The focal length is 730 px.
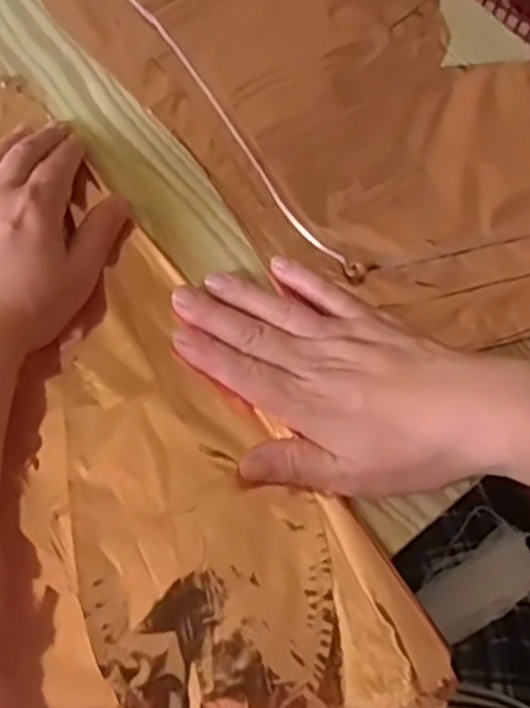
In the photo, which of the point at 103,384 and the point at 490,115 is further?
the point at 490,115

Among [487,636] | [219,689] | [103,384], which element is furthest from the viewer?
[487,636]

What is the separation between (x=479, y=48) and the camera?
18.81 inches

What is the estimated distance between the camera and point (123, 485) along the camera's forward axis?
0.355 metres

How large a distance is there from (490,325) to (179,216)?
0.181 meters

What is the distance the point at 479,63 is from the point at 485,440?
0.266m

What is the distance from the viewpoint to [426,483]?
0.343 meters

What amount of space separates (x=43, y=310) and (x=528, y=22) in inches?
33.11

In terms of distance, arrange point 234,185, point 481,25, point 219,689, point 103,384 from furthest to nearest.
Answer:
point 481,25
point 234,185
point 103,384
point 219,689

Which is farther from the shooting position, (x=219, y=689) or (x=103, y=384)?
(x=103, y=384)

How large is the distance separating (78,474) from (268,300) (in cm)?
13.1

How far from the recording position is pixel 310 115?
0.443 metres

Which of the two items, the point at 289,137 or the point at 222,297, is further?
the point at 289,137

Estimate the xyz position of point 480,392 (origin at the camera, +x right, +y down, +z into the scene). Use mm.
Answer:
(93, 16, 338)

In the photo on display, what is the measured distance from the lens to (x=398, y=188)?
0.437 metres

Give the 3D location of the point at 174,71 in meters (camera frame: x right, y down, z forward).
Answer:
(-0.057, -0.177, 0.442)

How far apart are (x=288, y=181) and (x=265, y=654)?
9.91 inches

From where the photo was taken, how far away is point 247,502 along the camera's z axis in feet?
1.189

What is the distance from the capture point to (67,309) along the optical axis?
1.171ft

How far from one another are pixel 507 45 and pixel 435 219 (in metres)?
0.141

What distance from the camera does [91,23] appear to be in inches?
17.77

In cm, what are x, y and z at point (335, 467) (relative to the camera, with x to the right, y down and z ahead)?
(3.2, 5.2, 35.0)

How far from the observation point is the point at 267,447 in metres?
0.359
